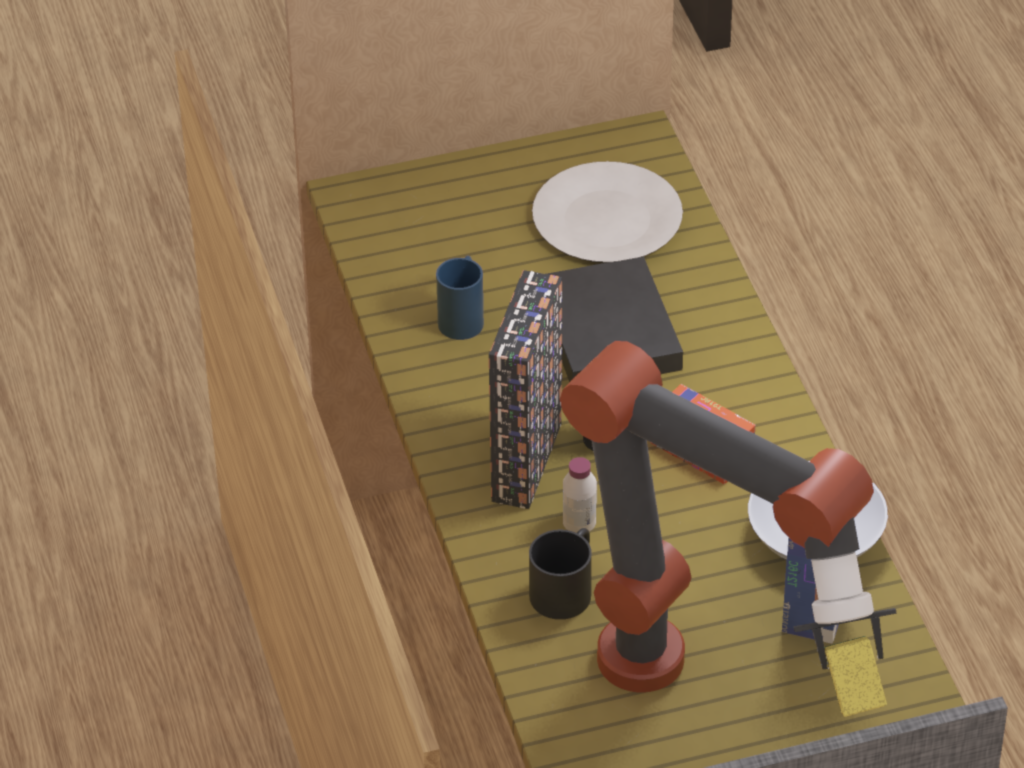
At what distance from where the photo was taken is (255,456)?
517.0 cm

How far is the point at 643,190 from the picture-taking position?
208.31 inches

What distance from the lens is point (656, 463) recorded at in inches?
192.39

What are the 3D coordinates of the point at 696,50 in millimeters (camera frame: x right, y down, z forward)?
(362, -654, 6709)

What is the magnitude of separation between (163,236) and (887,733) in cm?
235.5

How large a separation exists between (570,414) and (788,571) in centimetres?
44.8

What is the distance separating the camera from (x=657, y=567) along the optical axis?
14.646 ft

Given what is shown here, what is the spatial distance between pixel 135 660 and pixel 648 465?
4.930 ft

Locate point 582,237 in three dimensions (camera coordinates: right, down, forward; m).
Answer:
(0.108, -0.224, 5.224)

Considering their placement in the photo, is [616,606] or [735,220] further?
[735,220]

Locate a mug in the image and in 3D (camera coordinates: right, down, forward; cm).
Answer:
(460,298), at (-7.5, -12.5, 501.2)

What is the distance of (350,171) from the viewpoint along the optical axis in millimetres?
5341

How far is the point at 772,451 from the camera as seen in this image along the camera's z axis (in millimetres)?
4296

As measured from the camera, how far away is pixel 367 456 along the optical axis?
227.94 inches

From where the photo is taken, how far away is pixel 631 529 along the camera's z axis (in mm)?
4409

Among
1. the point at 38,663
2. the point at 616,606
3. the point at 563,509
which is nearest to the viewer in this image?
the point at 616,606

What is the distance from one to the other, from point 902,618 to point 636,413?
2.017 feet

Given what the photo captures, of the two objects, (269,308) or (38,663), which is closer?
(269,308)
